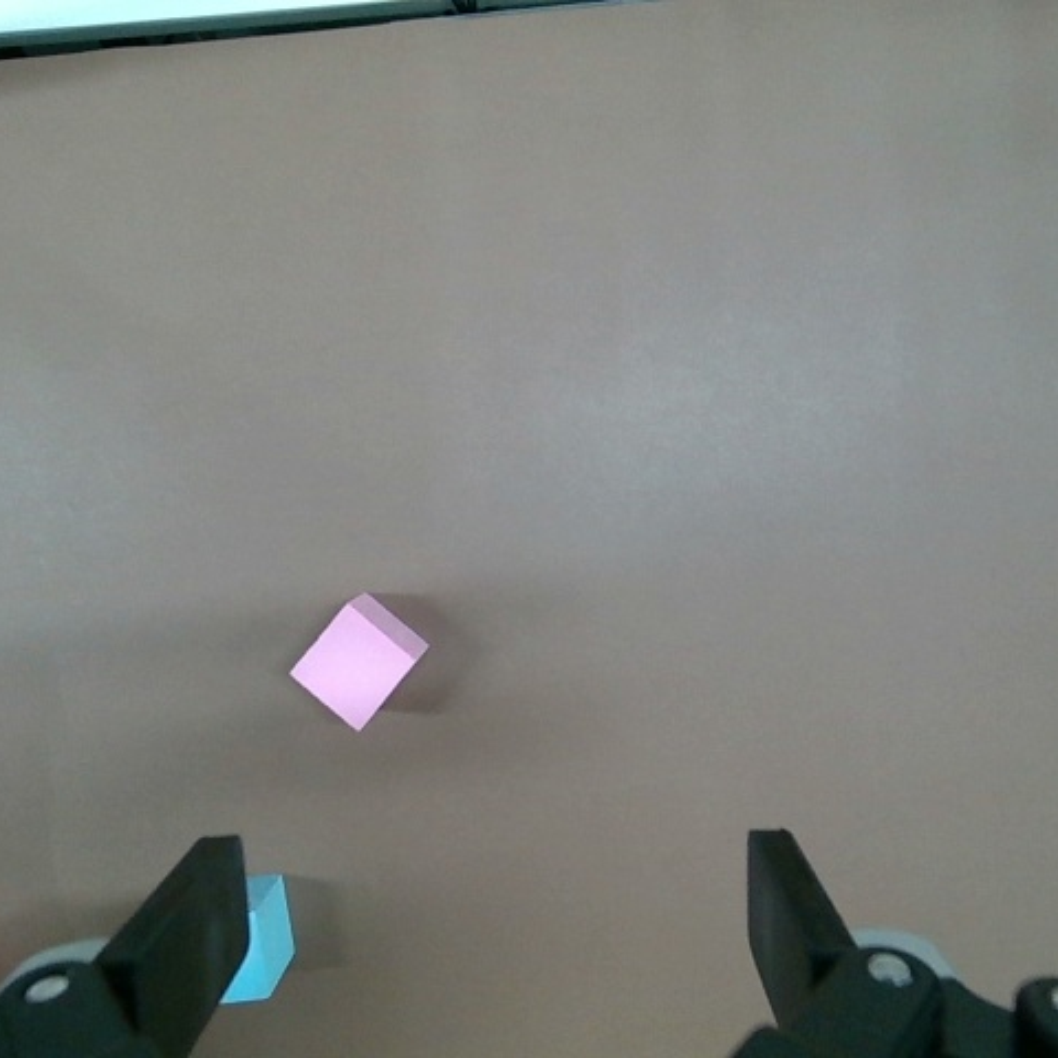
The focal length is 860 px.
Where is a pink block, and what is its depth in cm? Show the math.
Location: (366, 649)
Edges: (325, 701), (394, 618)
Span in pixels = sqrt((394 - 325)**2 + (701 - 618)**2) = 108 px
Actual span ~ 6.9 cm
Depth = focal length * actual span / span in pixels = 860 * 6.9 / 108 = 54.9 cm
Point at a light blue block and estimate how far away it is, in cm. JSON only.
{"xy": [270, 915], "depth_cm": 58.9}
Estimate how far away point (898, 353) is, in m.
0.593
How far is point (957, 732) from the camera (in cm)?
60.7
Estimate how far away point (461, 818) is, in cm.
61.7
